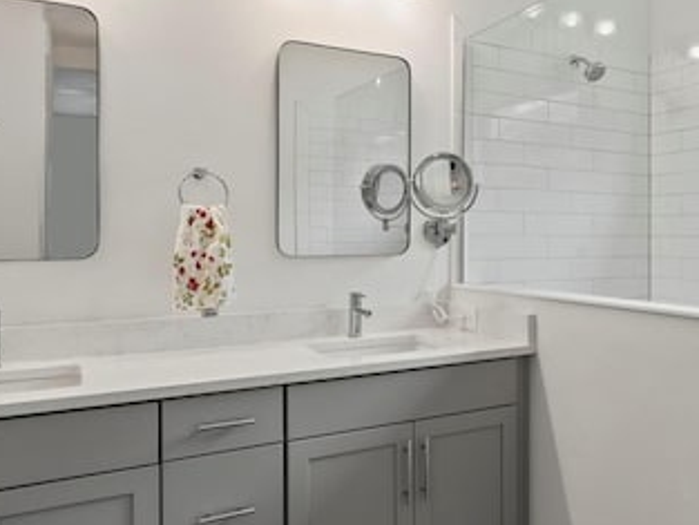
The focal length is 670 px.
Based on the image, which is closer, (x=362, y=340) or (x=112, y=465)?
(x=112, y=465)

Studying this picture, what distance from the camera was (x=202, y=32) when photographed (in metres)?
2.22

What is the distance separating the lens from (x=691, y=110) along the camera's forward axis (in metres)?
2.03

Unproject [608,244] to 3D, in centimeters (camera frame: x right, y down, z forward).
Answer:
(98, -7, 238)

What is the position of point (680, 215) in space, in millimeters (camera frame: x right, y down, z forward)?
(1120, -158, 2098)

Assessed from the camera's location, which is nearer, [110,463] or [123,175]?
[110,463]

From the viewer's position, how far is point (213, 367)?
6.20 ft

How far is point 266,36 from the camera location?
230 cm

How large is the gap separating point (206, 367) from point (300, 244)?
61 centimetres

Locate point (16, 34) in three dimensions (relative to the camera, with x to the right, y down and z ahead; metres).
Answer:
(-0.90, -0.64, 2.03)

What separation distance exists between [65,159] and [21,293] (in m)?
0.40

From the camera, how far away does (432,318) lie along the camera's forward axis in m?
2.55

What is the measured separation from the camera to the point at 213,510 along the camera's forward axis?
1742mm

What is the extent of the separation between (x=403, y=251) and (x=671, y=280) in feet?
3.17

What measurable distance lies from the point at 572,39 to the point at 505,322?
44.3 inches

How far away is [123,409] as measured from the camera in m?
1.67

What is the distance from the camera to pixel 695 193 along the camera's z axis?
204 centimetres

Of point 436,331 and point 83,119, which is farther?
point 436,331

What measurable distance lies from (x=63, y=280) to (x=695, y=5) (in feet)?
6.98

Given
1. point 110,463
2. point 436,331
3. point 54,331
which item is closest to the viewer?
point 110,463

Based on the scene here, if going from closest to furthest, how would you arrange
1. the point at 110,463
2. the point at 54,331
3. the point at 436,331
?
the point at 110,463 → the point at 54,331 → the point at 436,331

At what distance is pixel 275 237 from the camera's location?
2319 mm

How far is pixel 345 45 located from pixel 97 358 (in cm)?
130
